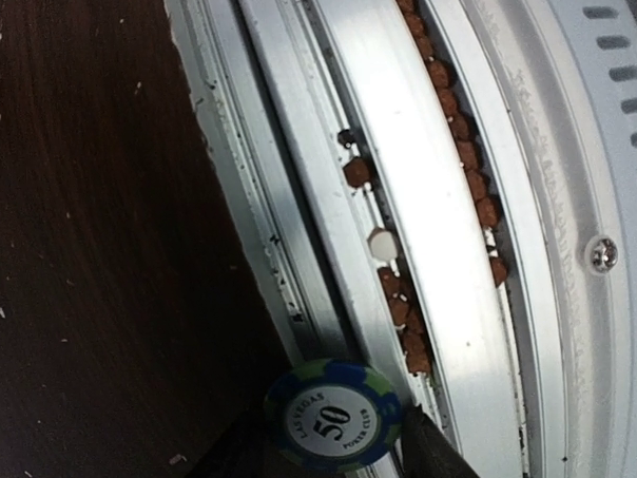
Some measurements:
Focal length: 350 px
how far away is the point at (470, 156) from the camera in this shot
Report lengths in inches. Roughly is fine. About 3 in.
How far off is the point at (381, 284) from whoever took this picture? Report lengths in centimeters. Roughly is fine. About 9 cm.
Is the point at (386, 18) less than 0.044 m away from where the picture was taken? No.
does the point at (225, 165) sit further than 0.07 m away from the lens Yes.
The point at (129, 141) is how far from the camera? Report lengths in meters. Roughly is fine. About 0.09 m.
